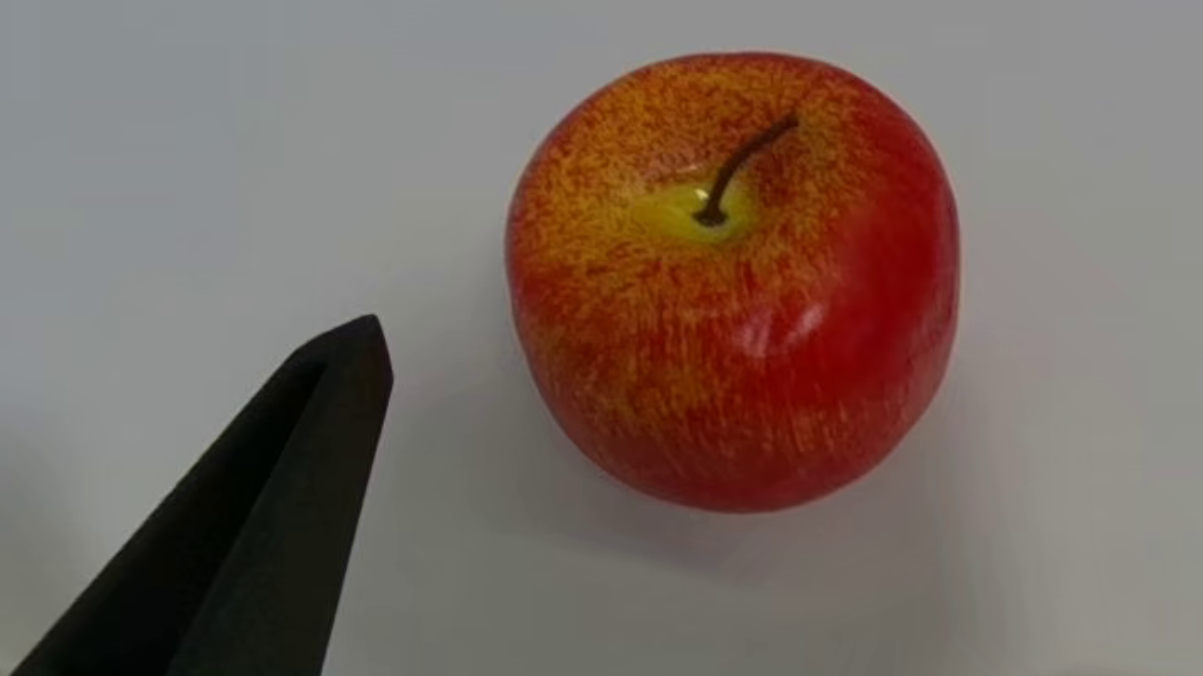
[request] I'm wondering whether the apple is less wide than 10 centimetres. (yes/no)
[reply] Yes.
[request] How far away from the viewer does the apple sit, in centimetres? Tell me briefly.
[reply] The estimated depth of the apple from the camera is 16.8 centimetres.
